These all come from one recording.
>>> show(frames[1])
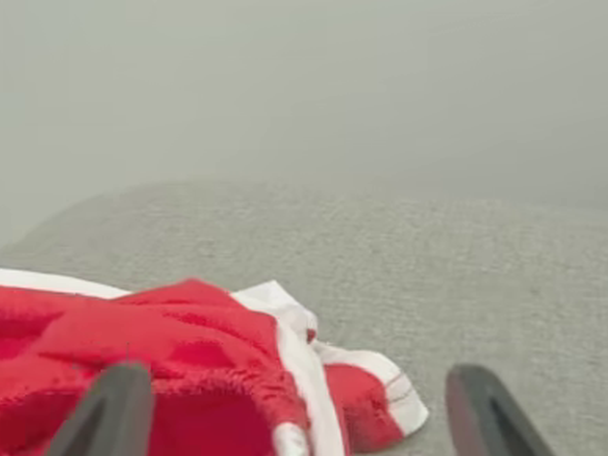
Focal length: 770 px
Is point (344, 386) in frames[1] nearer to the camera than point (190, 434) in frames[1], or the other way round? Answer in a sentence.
In the comparison between point (190, 434) in frames[1] and point (344, 386) in frames[1], the closer to the camera is point (190, 434) in frames[1].

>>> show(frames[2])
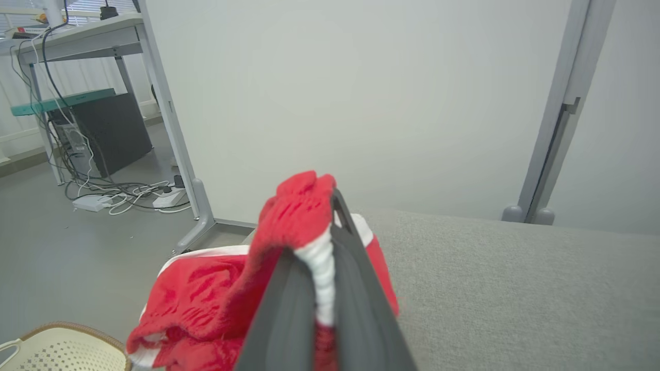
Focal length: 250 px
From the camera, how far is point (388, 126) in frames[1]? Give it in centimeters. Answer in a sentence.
The range from the camera to point (388, 126) in frames[1] is 68.0 centimetres.

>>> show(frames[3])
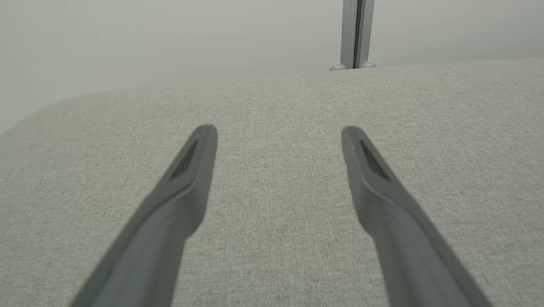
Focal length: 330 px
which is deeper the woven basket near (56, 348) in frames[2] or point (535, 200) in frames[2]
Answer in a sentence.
Checking the woven basket near (56, 348) in frames[2] against point (535, 200) in frames[2], the farther from the camera turns out to be point (535, 200) in frames[2].

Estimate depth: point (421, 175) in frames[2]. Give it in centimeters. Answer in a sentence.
Seen from the camera, point (421, 175) in frames[2] lies at a depth of 65.7 centimetres.

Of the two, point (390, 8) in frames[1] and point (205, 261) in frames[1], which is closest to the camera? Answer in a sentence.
Comparing how far point (390, 8) in frames[1] and point (205, 261) in frames[1] are from the camera, the nearer is point (205, 261) in frames[1].

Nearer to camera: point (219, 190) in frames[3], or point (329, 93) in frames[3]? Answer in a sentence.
Of point (219, 190) in frames[3] and point (329, 93) in frames[3], the shallower in depth is point (219, 190) in frames[3].

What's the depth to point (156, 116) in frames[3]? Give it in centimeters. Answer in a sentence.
Looking through the camera, point (156, 116) in frames[3] is about 38.1 centimetres away.

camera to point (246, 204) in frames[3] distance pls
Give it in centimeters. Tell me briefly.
Point (246, 204) in frames[3] sits 25.7 centimetres from the camera.

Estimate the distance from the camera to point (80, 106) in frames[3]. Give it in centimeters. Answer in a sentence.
The camera sees point (80, 106) in frames[3] at a depth of 44.2 centimetres.

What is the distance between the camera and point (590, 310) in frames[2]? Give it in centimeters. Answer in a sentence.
The range from the camera to point (590, 310) in frames[2] is 22.2 centimetres.

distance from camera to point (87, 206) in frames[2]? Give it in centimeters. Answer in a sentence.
Looking through the camera, point (87, 206) in frames[2] is about 136.8 centimetres away.

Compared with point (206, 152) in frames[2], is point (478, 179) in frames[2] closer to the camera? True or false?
True

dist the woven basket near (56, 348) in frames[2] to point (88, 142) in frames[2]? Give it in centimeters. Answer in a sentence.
The actual distance between the woven basket near (56, 348) in frames[2] and point (88, 142) in frames[2] is close to 163.6 centimetres.

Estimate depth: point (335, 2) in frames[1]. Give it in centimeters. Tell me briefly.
Point (335, 2) in frames[1] is at a depth of 64.6 centimetres.

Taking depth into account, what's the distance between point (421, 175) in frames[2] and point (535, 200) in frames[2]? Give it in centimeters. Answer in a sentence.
The distance separating point (421, 175) in frames[2] and point (535, 200) in frames[2] is roughly 27.8 centimetres.

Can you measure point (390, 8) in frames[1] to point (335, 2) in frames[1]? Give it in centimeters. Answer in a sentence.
A straight line from point (390, 8) in frames[1] to point (335, 2) in frames[1] would be 4.5 centimetres long.

